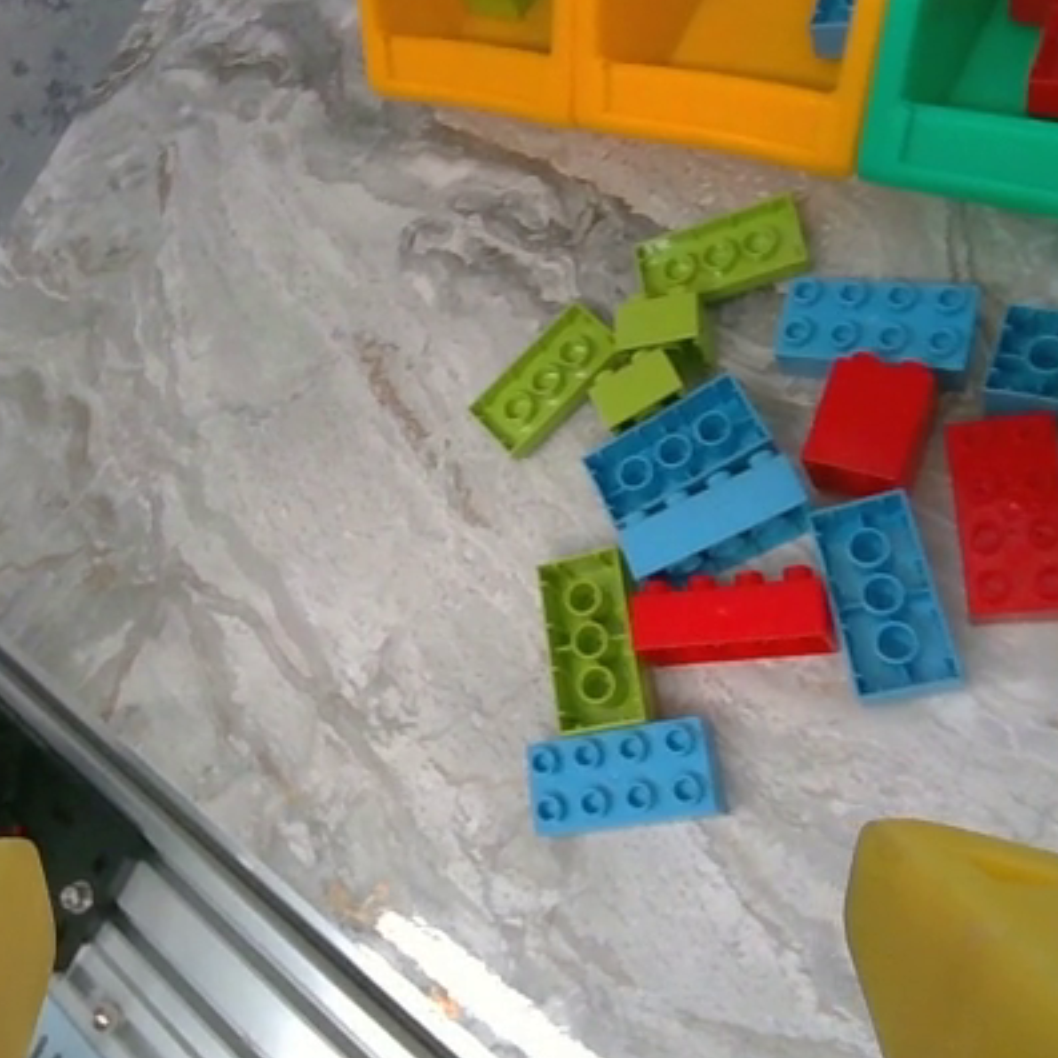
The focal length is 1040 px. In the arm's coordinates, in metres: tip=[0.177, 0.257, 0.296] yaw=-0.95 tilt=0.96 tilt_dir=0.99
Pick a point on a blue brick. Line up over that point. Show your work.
Blue brick: pixel (635, 776)
Where the gripper would land: (867, 927)
Offset right in the picture ≈ -0.064 m
Offset up in the picture ≈ 0.048 m
Picture right, in the arm's axes = (cos(yaw), sin(yaw)) = (cos(-0.95), sin(-0.95)) = (0.582, -0.813)
Picture up, in the arm's axes = (-sin(yaw), cos(yaw)) = (0.813, 0.582)
Move = offset right · picture right + offset up · picture up = -0.064 · (0.582, -0.813) + 0.048 · (0.813, 0.582) = (0.002, 0.080) m
New position = tip + move = (0.177, 0.257) + (0.002, 0.080) = (0.179, 0.337) m
Length of the move = √(0.002² + 0.080²) = 0.080 m
Lined up before moving (within 0.02 m)? 0.080 ≥ 0.02, so no
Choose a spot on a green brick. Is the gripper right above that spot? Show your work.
Green brick: pixel (600, 678)
Where the gripper would land: (867, 927)
Offset right in the picture ≈ -0.073 m
Offset up in the picture ≈ 0.083 m
Picture right, in the arm's axes = (cos(yaw), sin(yaw)) = (cos(-0.95), sin(-0.95)) = (0.582, -0.813)
Picture up, in the arm's axes = (-sin(yaw), cos(yaw)) = (0.813, 0.582)
Move = offset right · picture right + offset up · picture up = -0.073 · (0.582, -0.813) + 0.083 · (0.813, 0.582) = (0.025, 0.108) m
New position = tip + move = (0.177, 0.257) + (0.025, 0.108) = (0.202, 0.365) m
Length of the move = √(0.025² + 0.108²) = 0.111 m
Lined up (within 0.02 m)? 0.111 ≥ 0.02, so no
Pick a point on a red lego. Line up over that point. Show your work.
Red lego: pixel (1003, 459)
Where the gripper would land: (867, 927)
Offset right in the picture ≈ 0.067 m
Offset up in the picture ≈ 0.134 m
Picture right, in the arm's axes = (cos(yaw), sin(yaw)) = (cos(-0.95), sin(-0.95)) = (0.582, -0.813)
Picture up, in the arm's axes = (-sin(yaw), cos(yaw)) = (0.813, 0.582)
Move = offset right · picture right + offset up · picture up = 0.067 · (0.582, -0.813) + 0.134 · (0.813, 0.582) = (0.148, 0.024) m
New position = tip + move = (0.177, 0.257) + (0.148, 0.024) = (0.325, 0.281) m
Length of the move = √(0.148² + 0.024²) = 0.150 m
Lined up before moving (within 0.02 m)? 0.150 ≥ 0.02, so no
